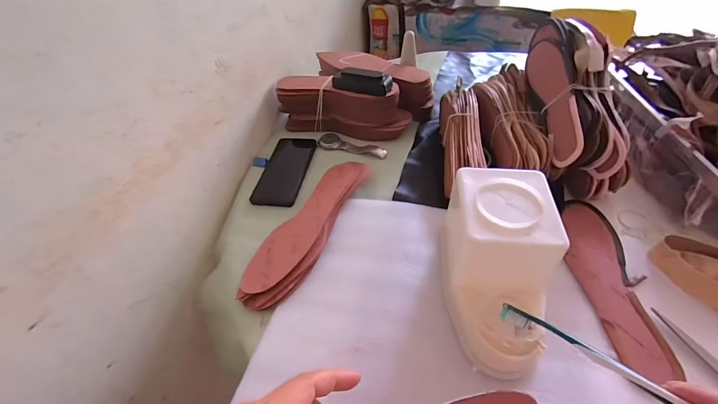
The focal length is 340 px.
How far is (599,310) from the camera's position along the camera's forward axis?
385 millimetres

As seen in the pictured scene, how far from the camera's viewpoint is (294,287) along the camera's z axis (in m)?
0.43

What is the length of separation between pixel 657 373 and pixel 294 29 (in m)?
0.79

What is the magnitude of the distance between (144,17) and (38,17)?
11.2cm

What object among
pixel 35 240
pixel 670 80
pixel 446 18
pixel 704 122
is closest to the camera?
pixel 35 240

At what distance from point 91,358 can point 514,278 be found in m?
0.49

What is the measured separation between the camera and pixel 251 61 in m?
0.59

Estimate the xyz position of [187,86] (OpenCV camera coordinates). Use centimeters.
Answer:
(-23.7, -16.0, 46.5)

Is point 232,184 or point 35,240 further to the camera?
point 232,184

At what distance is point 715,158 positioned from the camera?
45.2cm

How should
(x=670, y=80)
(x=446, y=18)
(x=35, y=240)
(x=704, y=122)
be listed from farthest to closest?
(x=446, y=18)
(x=670, y=80)
(x=704, y=122)
(x=35, y=240)

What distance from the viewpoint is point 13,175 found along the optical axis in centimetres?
29.7

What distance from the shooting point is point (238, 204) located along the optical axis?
0.56 m

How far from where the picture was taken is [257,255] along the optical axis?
0.47 metres

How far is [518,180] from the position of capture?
372mm

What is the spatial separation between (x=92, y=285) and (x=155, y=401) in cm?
24.7

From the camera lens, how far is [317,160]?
62.0cm

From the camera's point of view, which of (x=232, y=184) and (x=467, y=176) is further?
(x=232, y=184)

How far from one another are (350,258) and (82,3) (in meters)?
0.39

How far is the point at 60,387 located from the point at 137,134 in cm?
29.3

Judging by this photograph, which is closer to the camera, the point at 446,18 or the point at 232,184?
the point at 232,184

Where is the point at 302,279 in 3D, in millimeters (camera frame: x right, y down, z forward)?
(-74, 101, 439)

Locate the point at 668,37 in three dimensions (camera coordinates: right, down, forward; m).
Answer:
(0.549, -0.292, 0.597)
